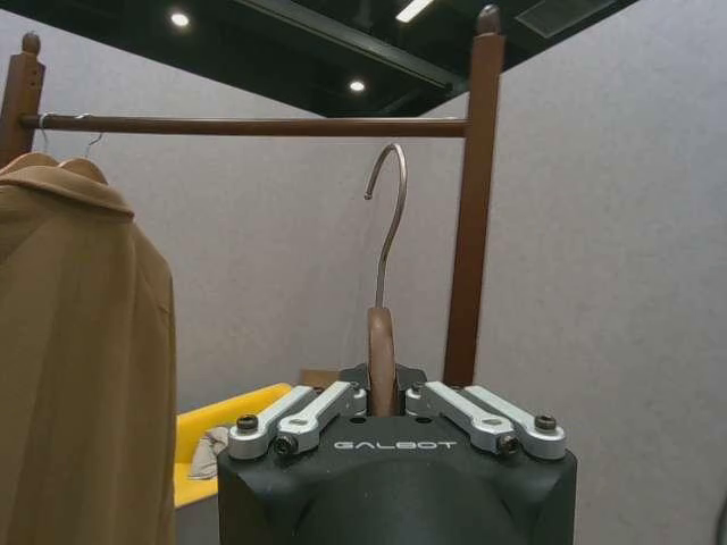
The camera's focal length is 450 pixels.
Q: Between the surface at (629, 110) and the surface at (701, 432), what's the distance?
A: About 54.6 cm.
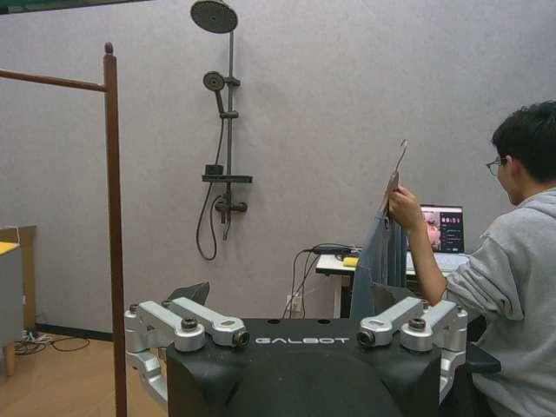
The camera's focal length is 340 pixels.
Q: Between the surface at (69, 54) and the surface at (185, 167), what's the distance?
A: About 110.3 cm.
